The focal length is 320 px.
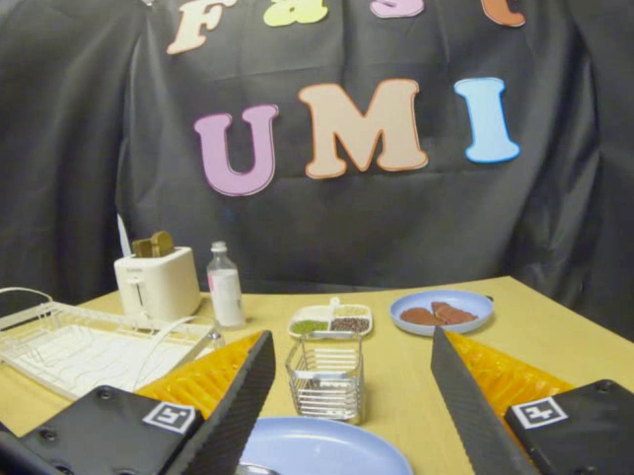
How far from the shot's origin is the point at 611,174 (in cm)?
66.4

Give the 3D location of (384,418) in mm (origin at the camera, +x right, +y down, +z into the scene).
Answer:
(66, 235, 303)

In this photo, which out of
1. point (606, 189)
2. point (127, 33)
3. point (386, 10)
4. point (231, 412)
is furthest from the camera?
point (127, 33)

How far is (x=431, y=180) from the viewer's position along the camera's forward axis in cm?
87.4

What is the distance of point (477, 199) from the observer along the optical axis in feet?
2.764

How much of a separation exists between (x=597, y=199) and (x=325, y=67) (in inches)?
38.96

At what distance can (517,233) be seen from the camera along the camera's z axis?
81.3 centimetres

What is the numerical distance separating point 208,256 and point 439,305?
0.759 meters

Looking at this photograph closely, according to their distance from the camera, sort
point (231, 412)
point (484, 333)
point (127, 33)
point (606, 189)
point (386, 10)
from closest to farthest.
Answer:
point (231, 412) < point (484, 333) < point (606, 189) < point (386, 10) < point (127, 33)

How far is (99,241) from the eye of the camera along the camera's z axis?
982 millimetres

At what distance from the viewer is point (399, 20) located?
78.5 cm

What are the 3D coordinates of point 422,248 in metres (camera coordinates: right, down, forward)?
(0.309, 0.042, 0.918)

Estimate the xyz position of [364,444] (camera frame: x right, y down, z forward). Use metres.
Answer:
(0.036, 0.234, 0.250)

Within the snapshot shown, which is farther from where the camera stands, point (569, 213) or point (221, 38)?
point (221, 38)

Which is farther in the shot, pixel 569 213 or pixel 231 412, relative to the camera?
pixel 569 213

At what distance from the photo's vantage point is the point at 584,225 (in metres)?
0.743

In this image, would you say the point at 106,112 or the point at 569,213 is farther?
the point at 106,112

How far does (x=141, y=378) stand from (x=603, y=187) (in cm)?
127.3

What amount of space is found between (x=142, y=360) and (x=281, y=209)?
0.660m

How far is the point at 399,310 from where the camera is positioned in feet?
2.021

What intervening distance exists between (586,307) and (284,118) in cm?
122.9

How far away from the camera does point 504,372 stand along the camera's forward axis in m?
0.093

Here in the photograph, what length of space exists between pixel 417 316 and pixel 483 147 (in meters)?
0.610
